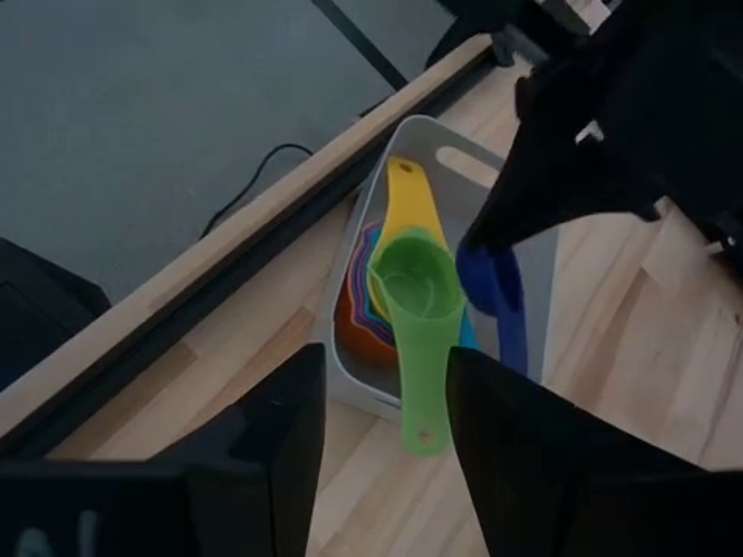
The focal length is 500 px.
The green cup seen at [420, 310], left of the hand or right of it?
right
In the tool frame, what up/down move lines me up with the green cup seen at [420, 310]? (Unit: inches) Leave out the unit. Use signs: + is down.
2.5
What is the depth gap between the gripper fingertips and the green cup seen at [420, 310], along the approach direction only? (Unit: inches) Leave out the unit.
7.3
